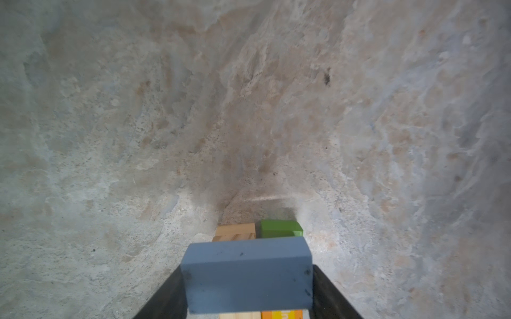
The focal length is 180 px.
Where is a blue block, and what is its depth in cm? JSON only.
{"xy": [254, 275], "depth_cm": 8.3}
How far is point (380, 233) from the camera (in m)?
0.144
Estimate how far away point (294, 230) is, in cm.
12.8
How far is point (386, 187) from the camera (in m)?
0.137
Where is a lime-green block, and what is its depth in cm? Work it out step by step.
Location: (274, 227)
Edges: (261, 228), (302, 228)
Apparent span = 302 - 261 = 41 px
Real span ≈ 3.0 cm
Depth = focal length · real span / apparent span = 180 · 3.0 / 41 = 13.2 cm
